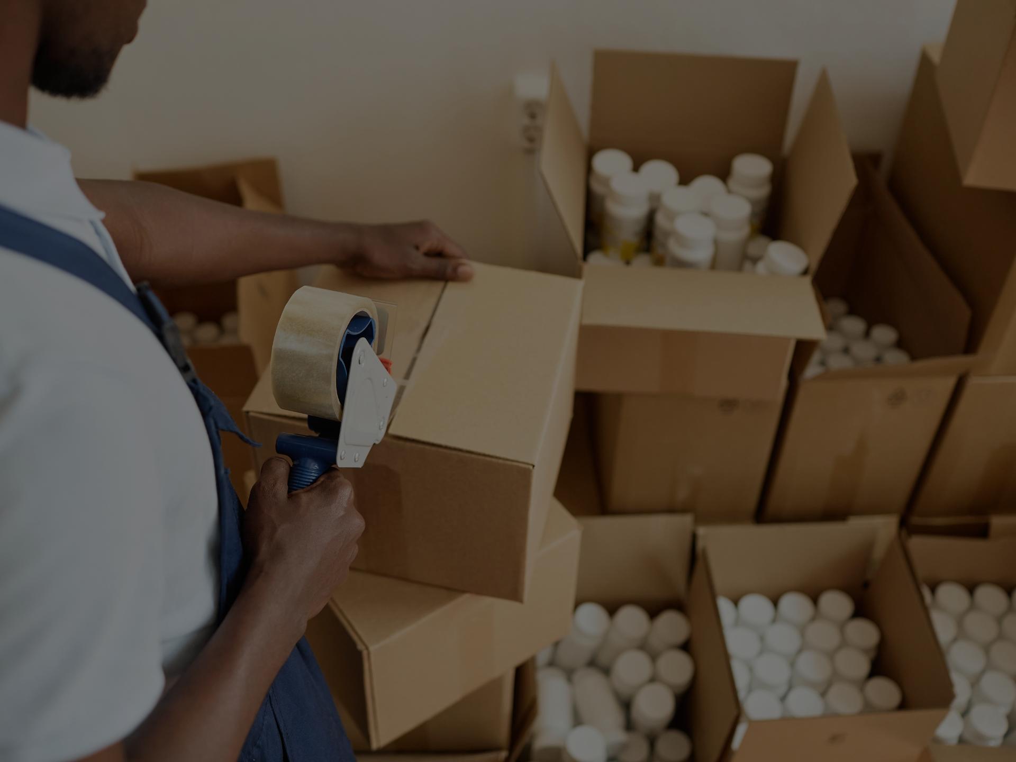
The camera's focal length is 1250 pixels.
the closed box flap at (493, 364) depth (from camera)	1.22 m.
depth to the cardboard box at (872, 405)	1.62 m.
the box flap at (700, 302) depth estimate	1.48 m.
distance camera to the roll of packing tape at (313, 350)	0.96 m.
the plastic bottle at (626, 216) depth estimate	1.61 m.
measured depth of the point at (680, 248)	1.56 m.
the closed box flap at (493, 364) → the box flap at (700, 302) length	0.36 m.
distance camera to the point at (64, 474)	0.79 m.
